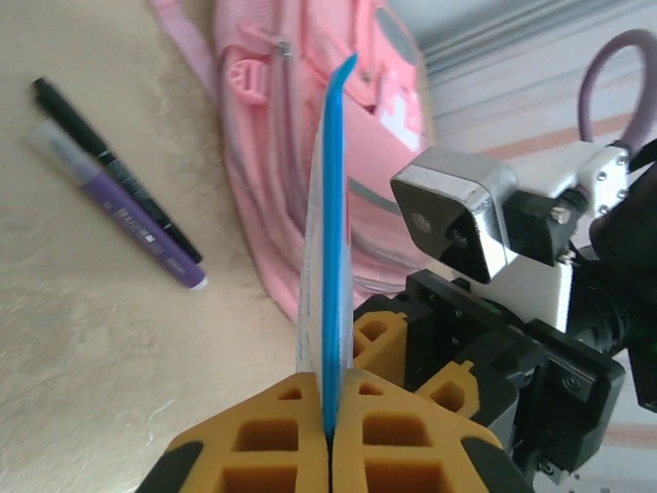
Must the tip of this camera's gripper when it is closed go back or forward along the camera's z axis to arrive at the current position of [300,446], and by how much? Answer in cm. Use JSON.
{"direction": "back", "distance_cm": 3.1}

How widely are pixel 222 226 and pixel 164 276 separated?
0.065 m

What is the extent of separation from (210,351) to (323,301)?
0.236m

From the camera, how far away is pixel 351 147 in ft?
1.178

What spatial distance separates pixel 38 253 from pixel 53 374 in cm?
6.3

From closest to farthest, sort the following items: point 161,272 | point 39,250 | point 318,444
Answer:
point 318,444, point 39,250, point 161,272

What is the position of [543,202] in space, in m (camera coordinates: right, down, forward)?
(0.065, -0.013, 0.119)

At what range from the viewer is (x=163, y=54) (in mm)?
288

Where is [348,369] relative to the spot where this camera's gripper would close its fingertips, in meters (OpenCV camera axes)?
(0.003, -0.008, -0.006)

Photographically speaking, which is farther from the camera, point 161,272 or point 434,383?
point 161,272

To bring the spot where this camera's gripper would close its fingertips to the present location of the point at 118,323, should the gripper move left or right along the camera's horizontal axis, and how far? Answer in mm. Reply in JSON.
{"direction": "left", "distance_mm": 123}

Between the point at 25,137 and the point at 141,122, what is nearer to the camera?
the point at 25,137

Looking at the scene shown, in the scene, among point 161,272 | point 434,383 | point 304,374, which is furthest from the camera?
point 161,272

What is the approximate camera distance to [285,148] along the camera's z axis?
30.5cm

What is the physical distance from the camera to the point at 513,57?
0.801 m

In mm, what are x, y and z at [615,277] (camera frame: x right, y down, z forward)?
(125, 13, 171)

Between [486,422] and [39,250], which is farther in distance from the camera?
[39,250]

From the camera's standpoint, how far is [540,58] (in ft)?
2.533

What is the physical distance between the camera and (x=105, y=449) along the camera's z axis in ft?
0.715

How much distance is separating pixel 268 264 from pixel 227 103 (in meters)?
0.133

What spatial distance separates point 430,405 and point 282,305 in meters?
0.283

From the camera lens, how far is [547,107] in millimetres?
760

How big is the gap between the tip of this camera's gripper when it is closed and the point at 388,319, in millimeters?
63

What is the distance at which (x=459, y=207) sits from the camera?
0.117 meters

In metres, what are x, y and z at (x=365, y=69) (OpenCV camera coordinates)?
(0.042, -0.180, 0.409)

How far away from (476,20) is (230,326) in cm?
85.4

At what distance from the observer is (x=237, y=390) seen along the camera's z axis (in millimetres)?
299
